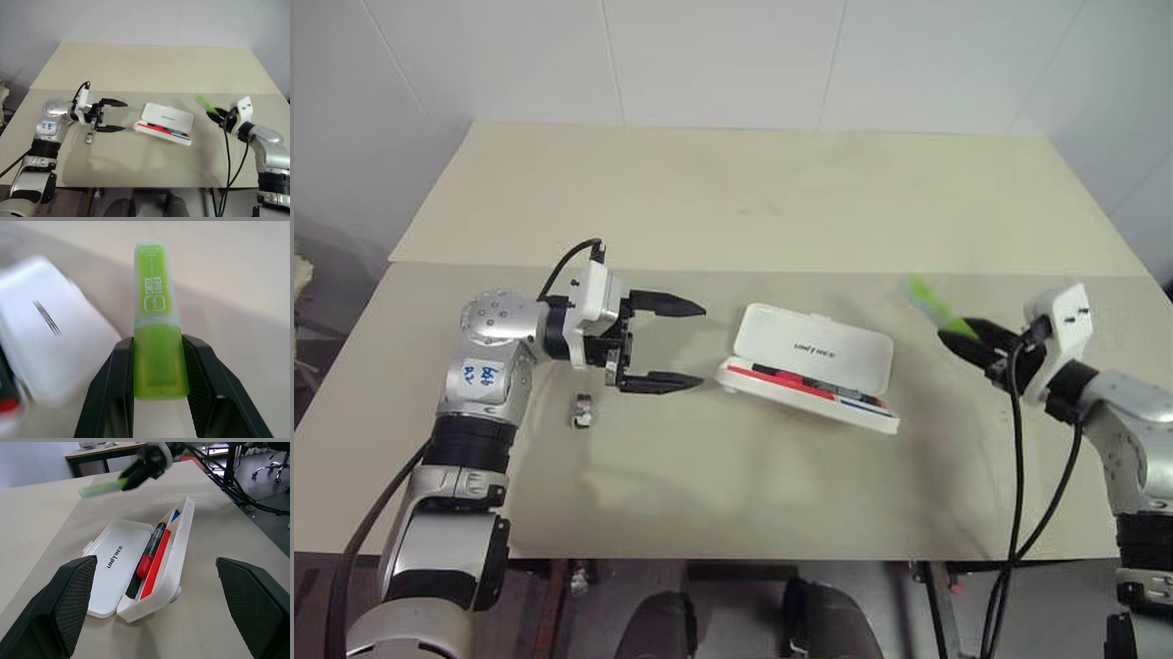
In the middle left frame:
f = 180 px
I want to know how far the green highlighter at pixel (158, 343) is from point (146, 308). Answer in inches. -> 0.9 inches
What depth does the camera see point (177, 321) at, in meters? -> 0.092 meters
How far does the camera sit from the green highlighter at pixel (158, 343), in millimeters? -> 85 millimeters
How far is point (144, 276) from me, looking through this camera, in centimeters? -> 10.8 centimeters
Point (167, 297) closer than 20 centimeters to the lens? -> Yes
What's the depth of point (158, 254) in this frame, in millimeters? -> 116 millimeters
